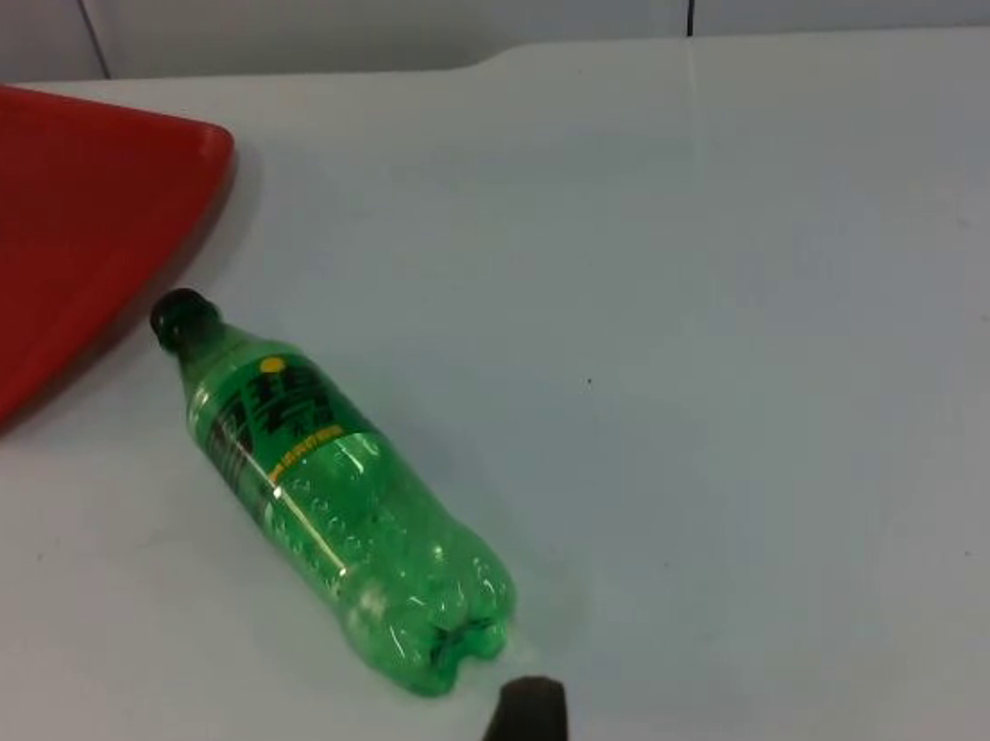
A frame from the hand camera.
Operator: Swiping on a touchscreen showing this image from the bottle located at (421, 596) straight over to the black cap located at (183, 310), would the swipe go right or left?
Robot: Left.
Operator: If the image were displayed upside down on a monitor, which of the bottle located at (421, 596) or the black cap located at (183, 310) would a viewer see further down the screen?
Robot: The black cap.
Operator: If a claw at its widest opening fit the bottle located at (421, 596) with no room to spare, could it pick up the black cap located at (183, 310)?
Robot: Yes.
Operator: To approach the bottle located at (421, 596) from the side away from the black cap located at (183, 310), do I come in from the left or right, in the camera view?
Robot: Right.
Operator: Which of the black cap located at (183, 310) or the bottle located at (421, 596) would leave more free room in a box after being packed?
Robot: The black cap.
